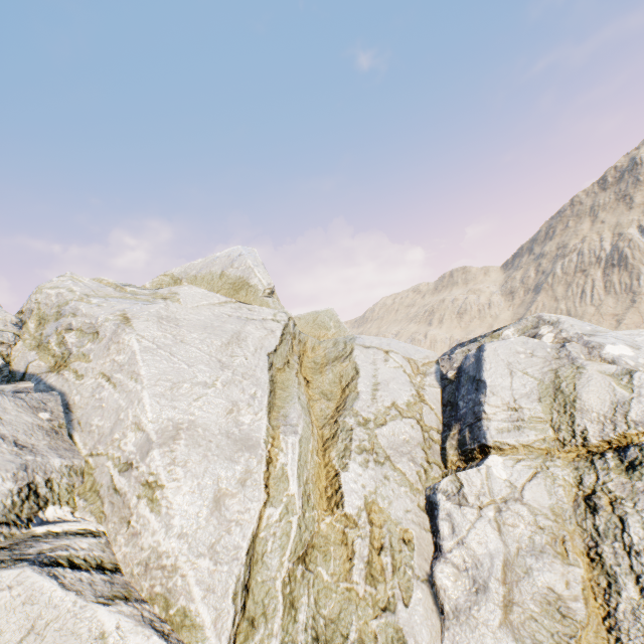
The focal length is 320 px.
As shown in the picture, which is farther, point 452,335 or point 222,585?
point 452,335

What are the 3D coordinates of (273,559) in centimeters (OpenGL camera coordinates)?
(-74, -363, -491)

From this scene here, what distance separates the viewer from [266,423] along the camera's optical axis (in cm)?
650

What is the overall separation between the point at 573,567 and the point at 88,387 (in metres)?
9.00

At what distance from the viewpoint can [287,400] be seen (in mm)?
7703

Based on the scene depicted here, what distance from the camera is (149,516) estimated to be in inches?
182

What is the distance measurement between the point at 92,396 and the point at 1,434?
130cm

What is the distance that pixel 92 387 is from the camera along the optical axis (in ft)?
20.8

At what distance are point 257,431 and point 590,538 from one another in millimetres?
5849

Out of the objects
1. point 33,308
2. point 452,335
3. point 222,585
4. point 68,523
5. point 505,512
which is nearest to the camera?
point 222,585

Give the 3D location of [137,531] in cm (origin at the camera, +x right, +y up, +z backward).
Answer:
(-263, -299, -459)

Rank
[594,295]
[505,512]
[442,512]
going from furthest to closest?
[594,295], [442,512], [505,512]

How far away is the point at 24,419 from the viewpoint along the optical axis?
19.0 feet

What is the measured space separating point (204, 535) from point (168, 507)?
66 cm

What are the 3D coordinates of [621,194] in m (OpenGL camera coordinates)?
(64.90, 27.60, -69.81)

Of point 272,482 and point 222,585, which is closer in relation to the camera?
point 222,585

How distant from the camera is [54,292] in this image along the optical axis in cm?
852

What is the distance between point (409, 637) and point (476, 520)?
2.14 meters

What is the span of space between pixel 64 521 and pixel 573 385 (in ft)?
31.8

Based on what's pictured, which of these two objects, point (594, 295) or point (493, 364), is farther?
point (594, 295)

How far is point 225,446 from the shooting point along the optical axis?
18.8 ft

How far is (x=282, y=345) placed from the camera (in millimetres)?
8953

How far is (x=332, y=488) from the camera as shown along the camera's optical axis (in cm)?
648
